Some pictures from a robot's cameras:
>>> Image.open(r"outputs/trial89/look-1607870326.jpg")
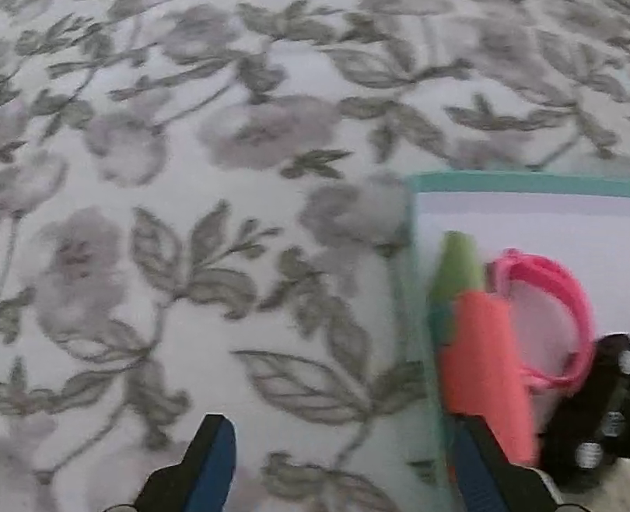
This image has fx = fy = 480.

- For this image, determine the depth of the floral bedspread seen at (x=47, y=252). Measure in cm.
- roughly 23.1 cm
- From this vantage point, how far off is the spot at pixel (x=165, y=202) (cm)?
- roughly 24.1 cm
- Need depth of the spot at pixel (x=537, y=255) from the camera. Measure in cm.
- roughly 21.7 cm
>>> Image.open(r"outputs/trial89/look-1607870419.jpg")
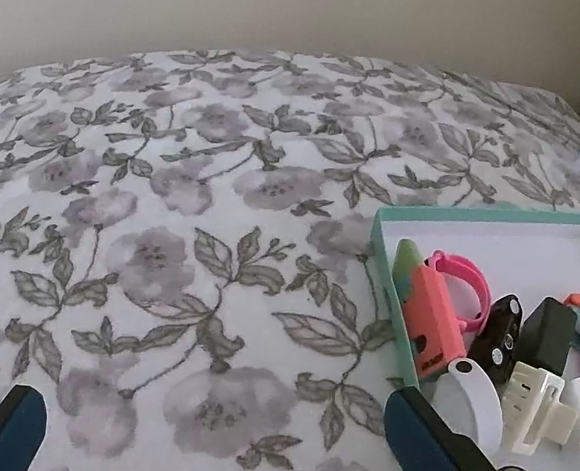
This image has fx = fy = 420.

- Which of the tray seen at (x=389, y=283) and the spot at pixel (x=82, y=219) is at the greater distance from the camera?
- the spot at pixel (x=82, y=219)
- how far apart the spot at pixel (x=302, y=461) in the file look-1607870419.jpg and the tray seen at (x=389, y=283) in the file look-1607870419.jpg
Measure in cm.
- roughly 12.5 cm
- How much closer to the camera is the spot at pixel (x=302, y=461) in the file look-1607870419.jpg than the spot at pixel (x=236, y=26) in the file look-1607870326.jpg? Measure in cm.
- 9.7 cm
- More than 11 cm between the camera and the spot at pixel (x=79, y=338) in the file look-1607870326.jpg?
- yes
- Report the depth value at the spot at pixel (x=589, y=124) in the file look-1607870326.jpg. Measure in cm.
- roughly 26.6 cm
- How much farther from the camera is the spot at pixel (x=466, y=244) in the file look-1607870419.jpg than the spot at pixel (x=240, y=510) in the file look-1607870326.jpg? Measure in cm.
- 15.8 cm
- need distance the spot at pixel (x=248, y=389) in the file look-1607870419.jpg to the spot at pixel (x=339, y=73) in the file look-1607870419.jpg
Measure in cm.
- roughly 42.5 cm
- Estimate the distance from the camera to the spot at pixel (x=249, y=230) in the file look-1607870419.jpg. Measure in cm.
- roughly 32.7 cm
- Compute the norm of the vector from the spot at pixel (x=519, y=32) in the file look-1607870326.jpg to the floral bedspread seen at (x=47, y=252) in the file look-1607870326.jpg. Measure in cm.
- roughly 34.1 cm
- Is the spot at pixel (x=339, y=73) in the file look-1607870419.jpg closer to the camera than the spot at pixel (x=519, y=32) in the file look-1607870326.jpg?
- no
